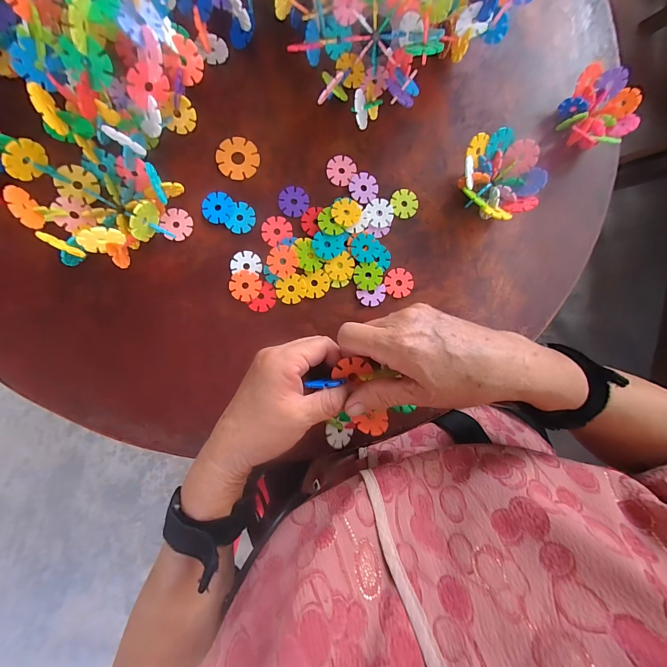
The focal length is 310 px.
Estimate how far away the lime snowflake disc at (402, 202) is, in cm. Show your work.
Opposite edges: (404, 188), (404, 219)
Physical size: about 3.4 cm
Apparent size = 219 - 188 = 31 px
Distance from the camera = focal length * physical size / apparent size = 310 * 3.4 / 31 = 34.0 cm
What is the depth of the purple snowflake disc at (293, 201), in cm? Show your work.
Opposite edges: (293, 185), (293, 217)
Physical size: about 3.4 cm
Apparent size = 217 - 185 = 32 px
Distance from the camera = focal length * physical size / apparent size = 310 * 3.4 / 32 = 32.9 cm
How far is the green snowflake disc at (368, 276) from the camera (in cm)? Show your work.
Opposite edges: (352, 276), (383, 276)
Physical size: about 3.3 cm
Apparent size = 383 - 352 = 31 px
Distance from the camera = focal length * physical size / apparent size = 310 * 3.3 / 31 = 33.0 cm
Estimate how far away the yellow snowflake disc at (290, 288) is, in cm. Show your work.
Opposite edges: (275, 288), (306, 288)
Physical size: about 3.3 cm
Apparent size = 306 - 275 = 31 px
Distance from the camera = focal length * physical size / apparent size = 310 * 3.3 / 31 = 33.0 cm
